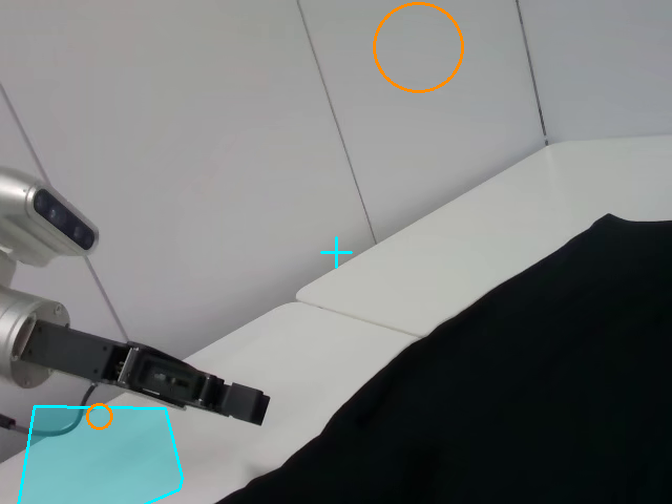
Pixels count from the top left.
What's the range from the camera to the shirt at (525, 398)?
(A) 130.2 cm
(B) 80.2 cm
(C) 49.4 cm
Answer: C
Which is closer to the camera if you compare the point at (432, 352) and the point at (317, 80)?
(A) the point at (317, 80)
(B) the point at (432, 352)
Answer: B
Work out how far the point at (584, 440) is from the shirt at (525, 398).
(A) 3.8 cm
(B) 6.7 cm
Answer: B
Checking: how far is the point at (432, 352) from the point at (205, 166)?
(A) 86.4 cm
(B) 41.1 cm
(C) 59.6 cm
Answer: B
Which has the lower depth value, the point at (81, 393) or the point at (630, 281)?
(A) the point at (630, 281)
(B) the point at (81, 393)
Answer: A
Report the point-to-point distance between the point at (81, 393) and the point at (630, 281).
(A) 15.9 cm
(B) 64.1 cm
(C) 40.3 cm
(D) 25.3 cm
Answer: B
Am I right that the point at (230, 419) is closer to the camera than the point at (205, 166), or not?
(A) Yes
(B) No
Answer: A
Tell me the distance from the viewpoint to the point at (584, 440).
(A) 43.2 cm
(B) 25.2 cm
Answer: A
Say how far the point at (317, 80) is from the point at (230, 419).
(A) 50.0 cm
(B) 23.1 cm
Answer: A
